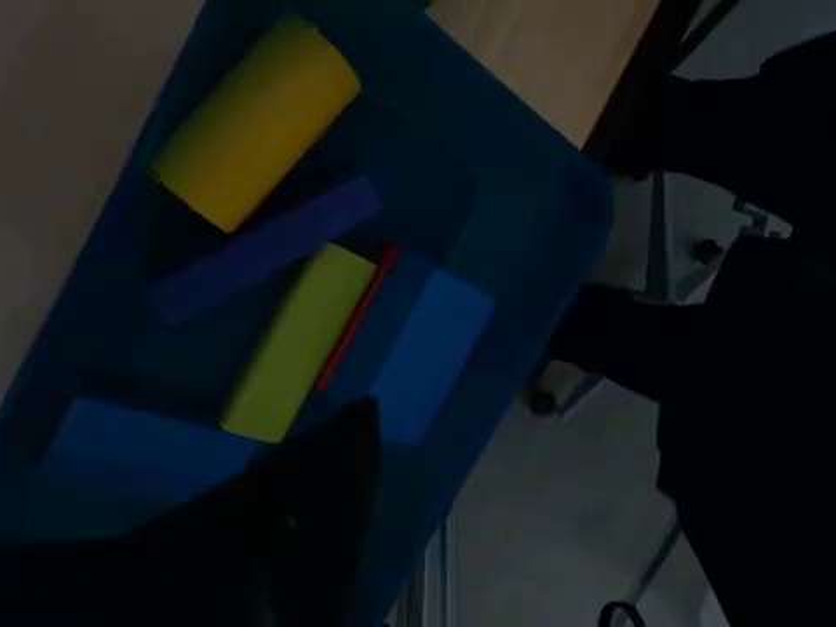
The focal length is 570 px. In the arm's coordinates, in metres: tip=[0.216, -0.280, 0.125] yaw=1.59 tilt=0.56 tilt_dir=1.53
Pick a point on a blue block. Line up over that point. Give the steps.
Blue block: at (305, 227)
Going straight down, the gripper lands at: (343, 281)
Error right in the picture ≈ -0.013 m
Error up in the picture ≈ 0.021 m
Picture right, in the arm's axes = (cos(yaw), sin(yaw)) = (cos(1.59), sin(1.59)) = (-0.019, 1.000)
Picture up, in the arm's axes = (-sin(yaw), cos(yaw)) = (-1.000, -0.019)
Move = error right × picture right + error up × picture up = -0.013 × (-0.019, 1.000) + 0.021 × (-1.000, -0.019) = (-0.021, -0.013) m
Goal = tip + move = (0.216, -0.280) + (-0.021, -0.013) = (0.195, -0.293) m
Length of the move = √((-0.021)² + (-0.013)²) = 0.025 m
Lined up to begin with (within 0.02 m)? 0.025 ≥ 0.02, so no
